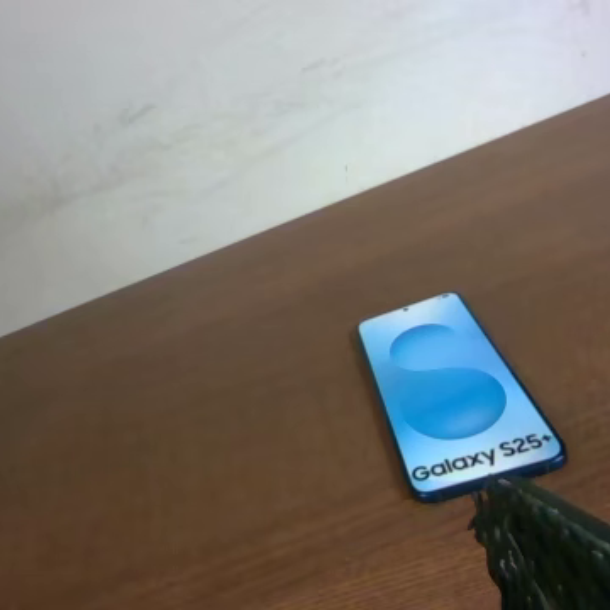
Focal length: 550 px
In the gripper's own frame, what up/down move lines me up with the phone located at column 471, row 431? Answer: Down 0.112 m.
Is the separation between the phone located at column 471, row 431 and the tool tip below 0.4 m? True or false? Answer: True.
